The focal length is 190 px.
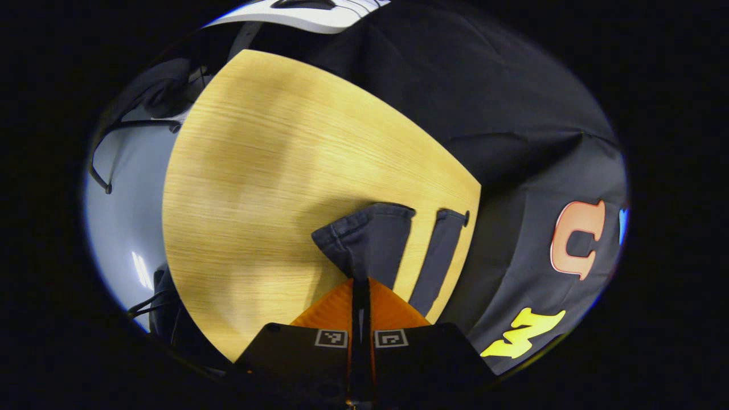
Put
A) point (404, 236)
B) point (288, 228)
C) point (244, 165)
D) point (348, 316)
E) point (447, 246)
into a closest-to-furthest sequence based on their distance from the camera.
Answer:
point (348, 316) → point (244, 165) → point (288, 228) → point (404, 236) → point (447, 246)

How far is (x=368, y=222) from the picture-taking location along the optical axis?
205 millimetres

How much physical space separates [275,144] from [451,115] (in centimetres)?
60.4

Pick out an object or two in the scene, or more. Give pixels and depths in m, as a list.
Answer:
- light wooden table (268, 170): 0.140 m

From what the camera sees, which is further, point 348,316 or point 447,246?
point 447,246

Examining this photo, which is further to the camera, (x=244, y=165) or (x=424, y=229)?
(x=424, y=229)

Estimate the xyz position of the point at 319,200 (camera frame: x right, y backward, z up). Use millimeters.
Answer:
(-44, -177, 9)

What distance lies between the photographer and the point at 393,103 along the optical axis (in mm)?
574

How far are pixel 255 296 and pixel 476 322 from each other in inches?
28.74

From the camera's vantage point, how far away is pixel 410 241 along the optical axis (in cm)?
29.3

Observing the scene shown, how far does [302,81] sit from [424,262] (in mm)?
384

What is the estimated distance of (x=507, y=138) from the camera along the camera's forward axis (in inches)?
17.46

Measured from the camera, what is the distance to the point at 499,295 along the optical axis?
1.418 feet

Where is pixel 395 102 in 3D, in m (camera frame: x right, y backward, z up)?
(0.118, -0.565, 0.453)

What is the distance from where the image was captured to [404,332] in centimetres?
6.5

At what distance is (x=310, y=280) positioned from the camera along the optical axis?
180 mm

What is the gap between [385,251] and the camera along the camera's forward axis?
244 mm

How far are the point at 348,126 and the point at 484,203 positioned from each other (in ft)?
1.893
